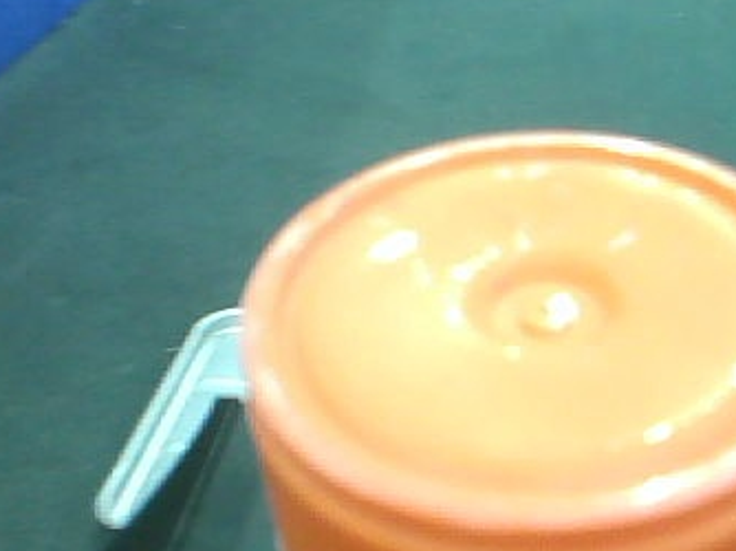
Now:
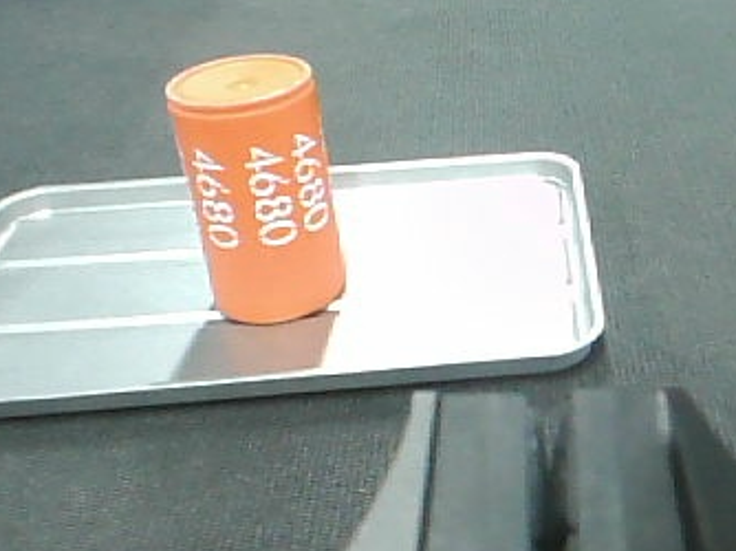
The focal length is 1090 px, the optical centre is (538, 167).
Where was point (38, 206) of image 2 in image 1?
[231, 325]
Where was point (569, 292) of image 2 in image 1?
hidden
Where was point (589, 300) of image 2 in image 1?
hidden
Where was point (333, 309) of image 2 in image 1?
hidden
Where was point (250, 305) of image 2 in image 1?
hidden
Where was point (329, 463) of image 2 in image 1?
out of view
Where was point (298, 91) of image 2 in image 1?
hidden
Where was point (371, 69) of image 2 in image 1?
hidden
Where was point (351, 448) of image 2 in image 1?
out of view
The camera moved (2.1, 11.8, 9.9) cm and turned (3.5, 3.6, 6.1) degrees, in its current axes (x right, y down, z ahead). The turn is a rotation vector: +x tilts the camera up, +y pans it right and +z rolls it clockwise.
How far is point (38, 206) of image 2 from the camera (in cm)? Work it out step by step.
In image 1: (231, 325)
Lens distortion: small
Corrected for the turn = (231, 325) rotated by (-3.5, -3.6, -6.1) degrees = (175, 434)
Disparity in y = 434 − 206 = 228 px
Pixels from centre = 434 − 167 = 267 px
Depth = (focal length × move down − pixels from centre × move ahead) ÷ disparity = (1090 × 11.8 − 267 × 9.9) ÷ 228 = (12862 − 2643.3) ÷ 228 = 10218.7 ÷ 228 = 44.8 cm
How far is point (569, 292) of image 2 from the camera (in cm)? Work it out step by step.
In image 1: hidden, so can't triangulate
Depth by eye ≈ 37.8 cm
